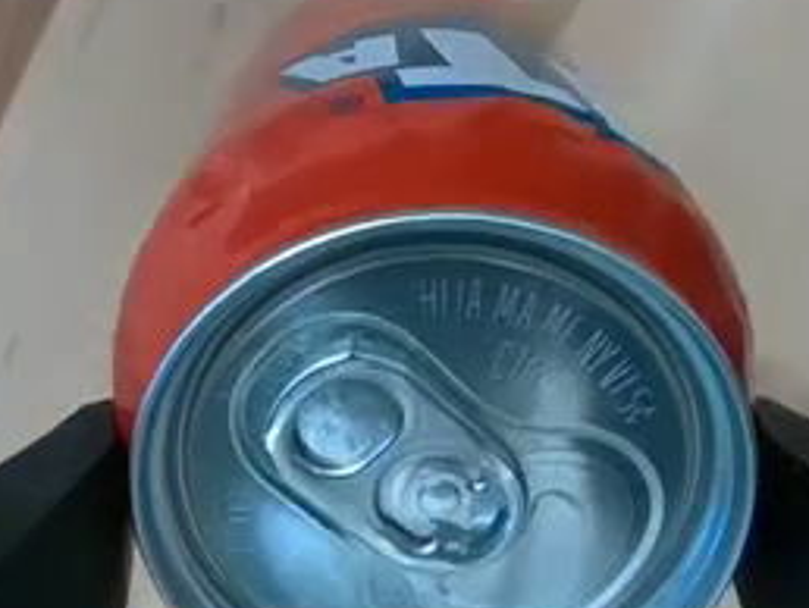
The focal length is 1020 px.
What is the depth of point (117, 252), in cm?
23.3
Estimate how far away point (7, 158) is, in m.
0.22
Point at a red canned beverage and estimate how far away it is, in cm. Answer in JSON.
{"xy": [431, 340], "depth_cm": 8.5}
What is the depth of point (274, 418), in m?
0.09
